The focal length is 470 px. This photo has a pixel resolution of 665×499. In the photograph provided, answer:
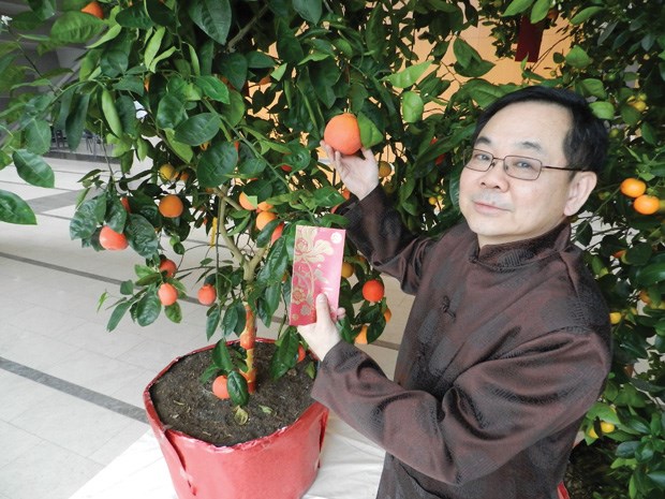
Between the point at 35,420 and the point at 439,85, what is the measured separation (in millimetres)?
1944

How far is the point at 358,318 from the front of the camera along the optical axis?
1.21 metres

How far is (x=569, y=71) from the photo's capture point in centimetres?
119

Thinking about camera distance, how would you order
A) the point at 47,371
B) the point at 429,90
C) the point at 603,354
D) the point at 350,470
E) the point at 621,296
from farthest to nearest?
the point at 47,371
the point at 350,470
the point at 621,296
the point at 429,90
the point at 603,354

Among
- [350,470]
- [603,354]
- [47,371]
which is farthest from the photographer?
[47,371]

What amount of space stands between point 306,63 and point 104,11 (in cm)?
38

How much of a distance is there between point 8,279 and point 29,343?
40.4 inches

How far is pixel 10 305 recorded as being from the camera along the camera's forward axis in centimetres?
276

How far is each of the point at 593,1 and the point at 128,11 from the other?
2.95 feet

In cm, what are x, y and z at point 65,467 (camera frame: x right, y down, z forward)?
(-93, 76, 163)

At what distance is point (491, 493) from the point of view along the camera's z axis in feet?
2.59

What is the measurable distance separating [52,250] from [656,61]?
3.95 m

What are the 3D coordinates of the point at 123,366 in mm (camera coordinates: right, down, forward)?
(-979, 549, 2191)

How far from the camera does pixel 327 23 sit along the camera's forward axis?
0.79 metres

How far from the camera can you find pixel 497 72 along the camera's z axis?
6.01 meters

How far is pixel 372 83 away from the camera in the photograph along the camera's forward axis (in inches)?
32.8

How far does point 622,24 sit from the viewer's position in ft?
3.47

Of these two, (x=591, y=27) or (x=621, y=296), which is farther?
(x=591, y=27)

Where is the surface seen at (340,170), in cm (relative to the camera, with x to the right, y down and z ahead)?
(2, -17, 102)

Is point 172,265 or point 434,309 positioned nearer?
point 434,309

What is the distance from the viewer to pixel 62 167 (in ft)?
23.7

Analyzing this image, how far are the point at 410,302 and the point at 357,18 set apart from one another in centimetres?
208

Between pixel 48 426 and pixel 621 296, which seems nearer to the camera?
pixel 621 296
